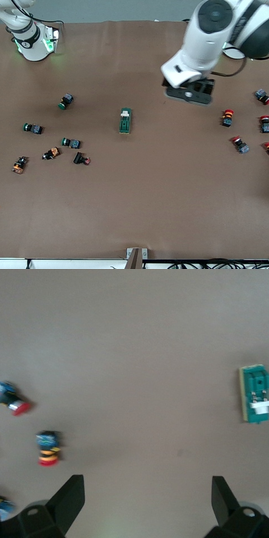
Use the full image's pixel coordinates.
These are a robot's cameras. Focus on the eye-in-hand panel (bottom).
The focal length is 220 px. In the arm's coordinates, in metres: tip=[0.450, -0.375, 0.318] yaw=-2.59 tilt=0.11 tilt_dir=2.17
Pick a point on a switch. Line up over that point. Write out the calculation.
Switch: pixel (255, 401)
Going straight down, the gripper lands at: (156, 404)
Offset right in the picture ~ 0.204 m
Offset up in the picture ~ 0.012 m
Picture right, in the arm's axes = (cos(yaw), sin(yaw)) = (cos(-2.59), sin(-2.59)) = (-0.852, -0.524)
Picture up, in the arm's axes = (-sin(yaw), cos(yaw)) = (0.524, -0.852)
Move = offset right * picture right + offset up * picture up = 0.204 * (-0.852, -0.524) + 0.012 * (0.524, -0.852) = (-0.168, -0.117) m
New position = tip + move = (0.450, -0.375) + (-0.168, -0.117) = (0.282, -0.492) m
Length of the move = sqrt((-0.168)**2 + (-0.117)**2) = 0.205 m
Already lined up (within 0.02 m)? 0.205 >= 0.02, so no
